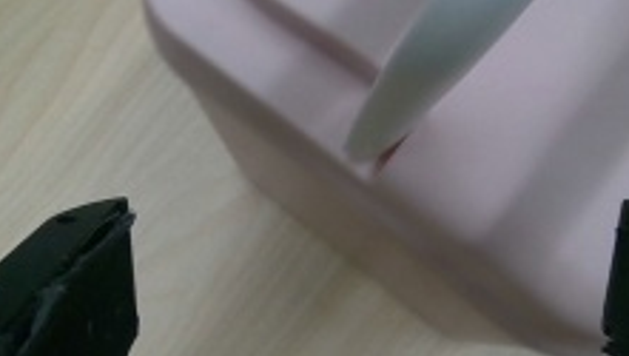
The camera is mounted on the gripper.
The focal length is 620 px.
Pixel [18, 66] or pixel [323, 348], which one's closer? pixel [323, 348]
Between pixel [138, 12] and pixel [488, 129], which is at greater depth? pixel [138, 12]
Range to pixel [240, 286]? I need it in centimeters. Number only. 27.6
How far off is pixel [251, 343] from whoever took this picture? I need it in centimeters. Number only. 26.9
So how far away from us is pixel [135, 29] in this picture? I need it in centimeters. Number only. 31.1
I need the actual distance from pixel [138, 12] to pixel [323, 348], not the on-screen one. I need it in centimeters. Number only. 18.8
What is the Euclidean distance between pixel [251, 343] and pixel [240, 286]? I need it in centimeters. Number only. 2.6
